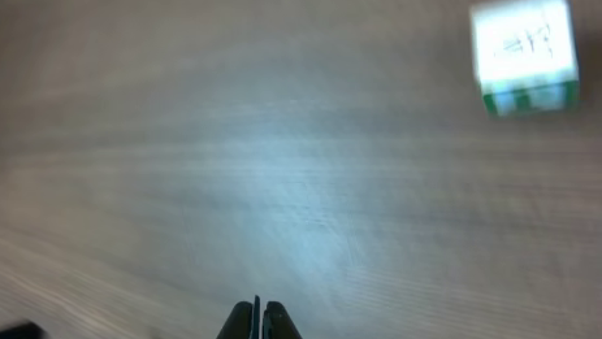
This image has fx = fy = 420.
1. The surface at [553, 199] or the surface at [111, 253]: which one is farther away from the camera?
the surface at [111, 253]
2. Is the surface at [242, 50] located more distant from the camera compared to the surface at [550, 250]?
yes
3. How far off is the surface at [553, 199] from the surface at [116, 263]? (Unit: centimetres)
about 26.1 cm
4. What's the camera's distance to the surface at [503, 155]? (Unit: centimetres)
about 18.4 cm
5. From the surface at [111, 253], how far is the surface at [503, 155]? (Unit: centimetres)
about 25.5 cm
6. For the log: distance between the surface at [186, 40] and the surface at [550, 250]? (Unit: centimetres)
about 25.7 cm
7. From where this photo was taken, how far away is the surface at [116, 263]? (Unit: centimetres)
about 28.8 cm
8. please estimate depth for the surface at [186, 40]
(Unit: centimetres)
about 30.4 cm
